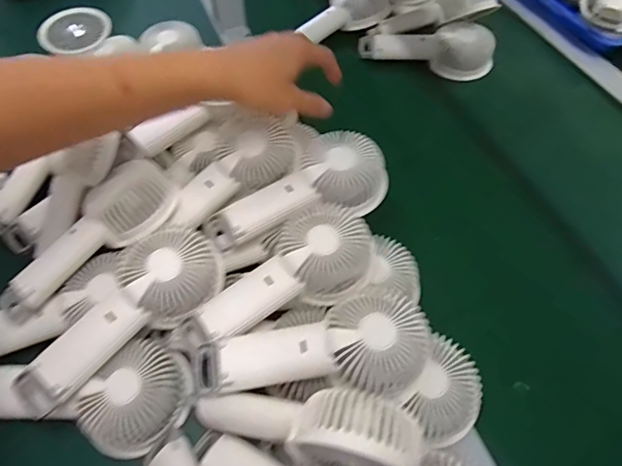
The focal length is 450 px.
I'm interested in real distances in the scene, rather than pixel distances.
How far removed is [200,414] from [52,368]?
11.7 cm

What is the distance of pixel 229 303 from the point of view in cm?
37.4

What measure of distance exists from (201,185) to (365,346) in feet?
0.742

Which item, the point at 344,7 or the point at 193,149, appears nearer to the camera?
the point at 193,149

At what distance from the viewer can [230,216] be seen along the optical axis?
40.8 cm

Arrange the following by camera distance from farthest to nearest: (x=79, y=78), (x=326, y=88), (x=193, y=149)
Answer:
(x=326, y=88) > (x=193, y=149) > (x=79, y=78)

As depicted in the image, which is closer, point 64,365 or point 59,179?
point 64,365

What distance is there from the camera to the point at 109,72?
297mm

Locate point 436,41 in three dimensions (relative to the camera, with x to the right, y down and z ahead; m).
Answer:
(0.172, -0.262, 0.605)

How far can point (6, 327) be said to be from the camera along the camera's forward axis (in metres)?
0.387

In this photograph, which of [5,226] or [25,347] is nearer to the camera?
[25,347]

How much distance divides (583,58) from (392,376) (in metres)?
0.588

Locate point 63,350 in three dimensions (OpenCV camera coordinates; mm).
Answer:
(-192, 90, 346)

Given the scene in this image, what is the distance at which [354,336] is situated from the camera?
342mm

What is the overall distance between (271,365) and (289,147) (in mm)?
210

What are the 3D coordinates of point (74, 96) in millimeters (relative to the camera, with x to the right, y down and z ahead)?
(-160, -92, 294)

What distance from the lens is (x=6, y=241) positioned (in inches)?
17.40

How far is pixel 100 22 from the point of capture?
0.592m

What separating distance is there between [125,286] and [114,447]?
0.410ft

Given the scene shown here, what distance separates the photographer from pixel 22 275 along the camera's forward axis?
39.4cm

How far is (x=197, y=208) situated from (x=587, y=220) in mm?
888

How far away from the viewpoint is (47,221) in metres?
0.435

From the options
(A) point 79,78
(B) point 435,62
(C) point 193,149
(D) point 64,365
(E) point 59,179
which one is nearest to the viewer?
(A) point 79,78
